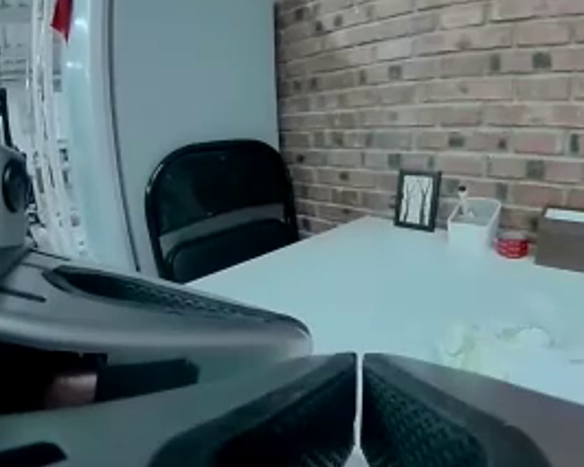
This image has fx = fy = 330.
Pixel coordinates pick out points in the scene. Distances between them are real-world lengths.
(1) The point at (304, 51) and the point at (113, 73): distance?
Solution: approximately 561 mm
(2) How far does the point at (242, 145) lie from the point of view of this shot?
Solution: approximately 892 mm
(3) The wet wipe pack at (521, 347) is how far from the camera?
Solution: approximately 249 mm
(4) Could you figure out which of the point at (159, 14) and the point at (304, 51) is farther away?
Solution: the point at (304, 51)
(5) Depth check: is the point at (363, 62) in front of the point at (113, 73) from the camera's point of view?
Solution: nope
